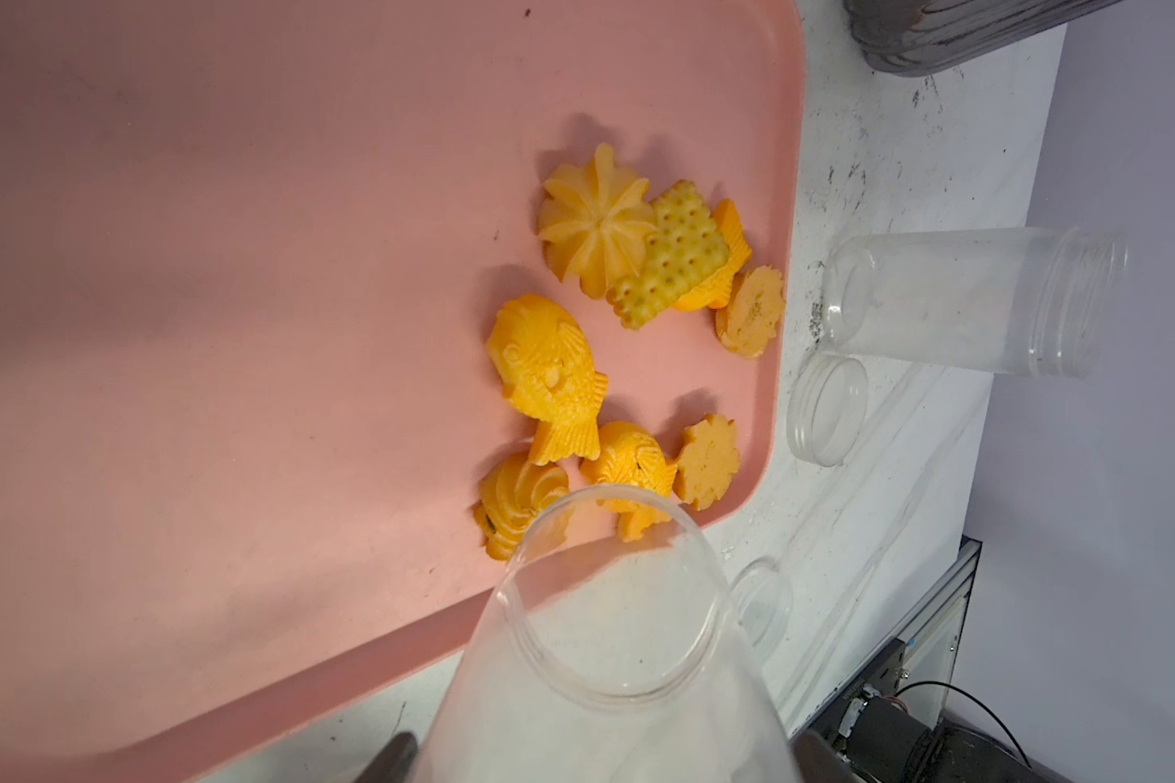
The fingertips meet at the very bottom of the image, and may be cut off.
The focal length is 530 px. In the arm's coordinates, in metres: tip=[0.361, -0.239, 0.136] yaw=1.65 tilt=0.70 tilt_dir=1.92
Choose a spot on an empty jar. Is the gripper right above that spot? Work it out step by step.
Empty jar: at (973, 296)
Where the gripper would land: (396, 538)
Gap right in the image ≈ 0.255 m
Gap up in the image ≈ 0.072 m
Image right, in the arm's axes = (cos(yaw), sin(yaw)) = (cos(1.65), sin(1.65)) = (-0.079, 0.997)
Image up, in the arm's axes = (-sin(yaw), cos(yaw)) = (-0.997, -0.079)
Move = gap right × image right + gap up × image up = 0.255 × (-0.079, 0.997) + 0.072 × (-0.997, -0.079) = (-0.092, 0.249) m
Goal = tip + move = (0.361, -0.239) + (-0.092, 0.249) = (0.269, 0.010) m
Length of the move = √((-0.092)² + 0.249²) = 0.265 m
Lined up (within 0.02 m)? 0.265 ≥ 0.02, so no
